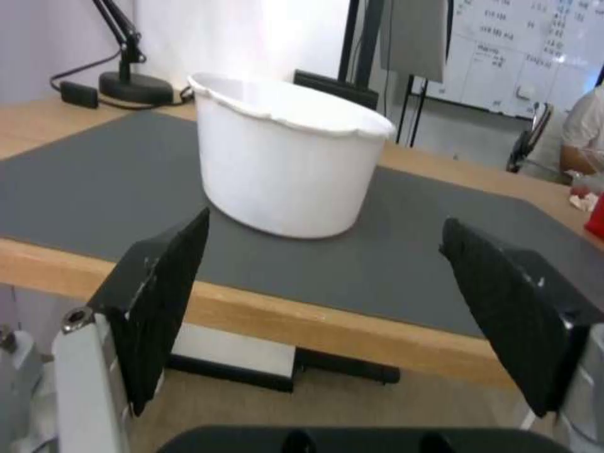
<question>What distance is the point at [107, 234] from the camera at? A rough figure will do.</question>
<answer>27 cm.</answer>
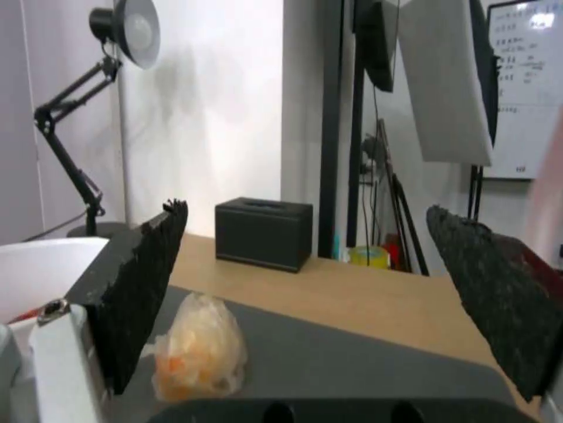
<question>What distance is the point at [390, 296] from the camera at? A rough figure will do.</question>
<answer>53 cm.</answer>
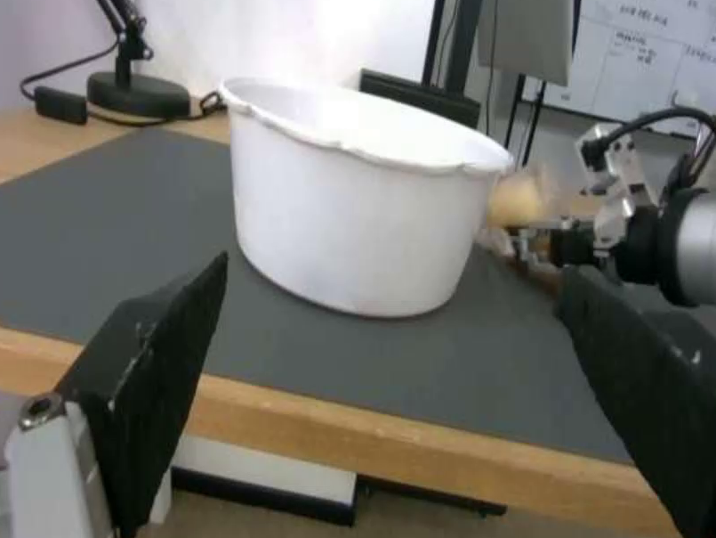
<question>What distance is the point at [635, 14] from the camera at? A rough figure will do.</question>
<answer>255 cm.</answer>
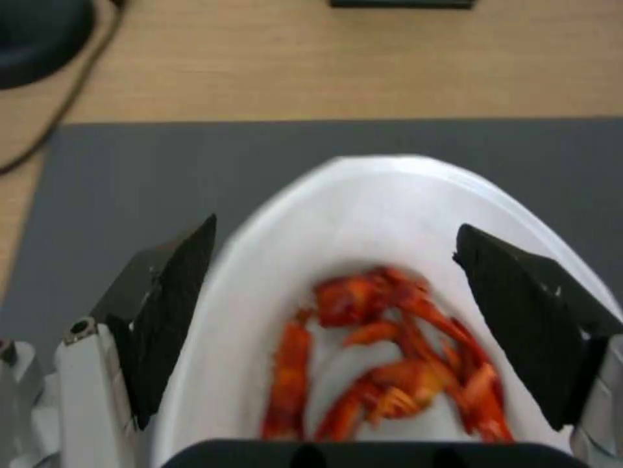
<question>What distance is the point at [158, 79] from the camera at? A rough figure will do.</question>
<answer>34 cm.</answer>
